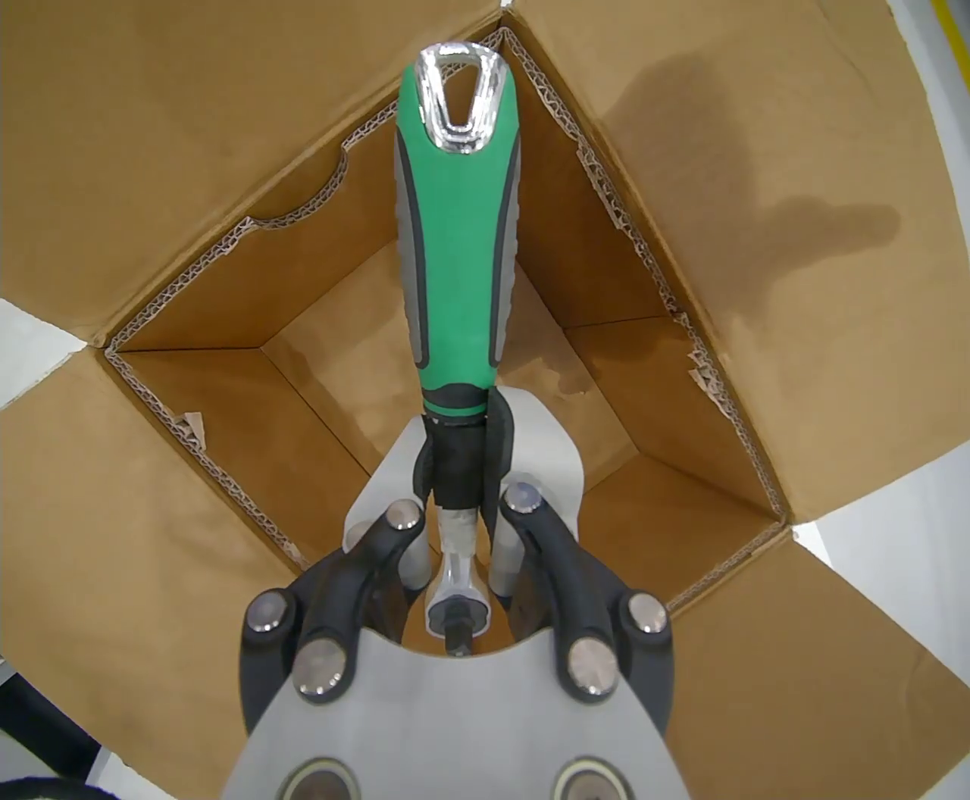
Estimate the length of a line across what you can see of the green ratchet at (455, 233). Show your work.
Actual span ≈ 2.7 cm
Opposite edges: (398, 233), (514, 233)
Apparent span = 514 - 398 = 116 px
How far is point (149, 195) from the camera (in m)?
0.125
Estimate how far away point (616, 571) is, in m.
0.260
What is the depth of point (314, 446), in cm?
27.3
